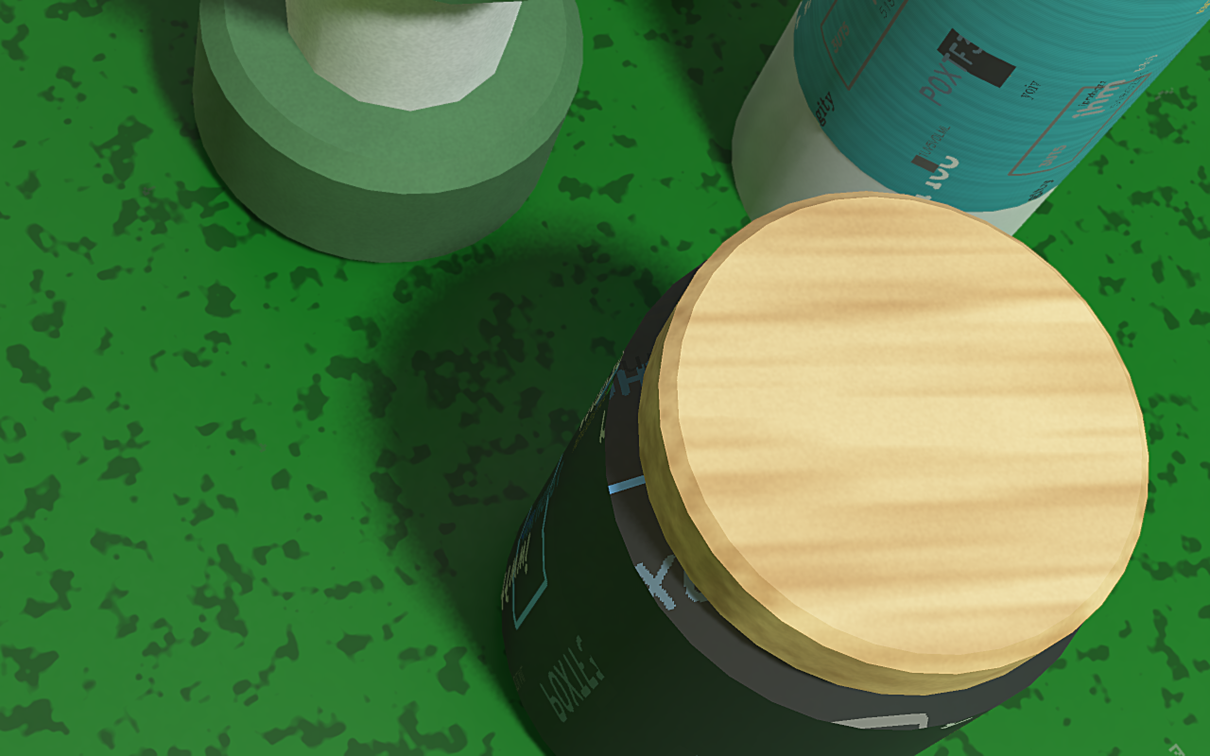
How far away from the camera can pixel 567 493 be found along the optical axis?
0.299 metres

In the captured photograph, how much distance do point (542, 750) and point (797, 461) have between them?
10.6 cm

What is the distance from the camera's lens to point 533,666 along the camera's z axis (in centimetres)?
32.8

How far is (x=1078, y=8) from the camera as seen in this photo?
0.303m

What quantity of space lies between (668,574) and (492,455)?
0.330 feet

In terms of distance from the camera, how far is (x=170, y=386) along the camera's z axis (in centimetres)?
35.4

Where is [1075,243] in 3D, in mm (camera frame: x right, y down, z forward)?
(98, -28, 413)

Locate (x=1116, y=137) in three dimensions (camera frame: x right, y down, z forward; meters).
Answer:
(0.110, -0.052, 0.427)

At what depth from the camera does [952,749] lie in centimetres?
36.2

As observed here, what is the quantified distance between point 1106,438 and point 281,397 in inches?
6.06

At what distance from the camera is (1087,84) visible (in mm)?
322

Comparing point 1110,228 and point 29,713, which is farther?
point 1110,228

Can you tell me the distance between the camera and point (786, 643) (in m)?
0.258

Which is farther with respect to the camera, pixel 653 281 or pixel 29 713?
pixel 653 281

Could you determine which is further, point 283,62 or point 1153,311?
point 1153,311

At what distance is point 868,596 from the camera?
0.255 m

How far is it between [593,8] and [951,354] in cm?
16.2
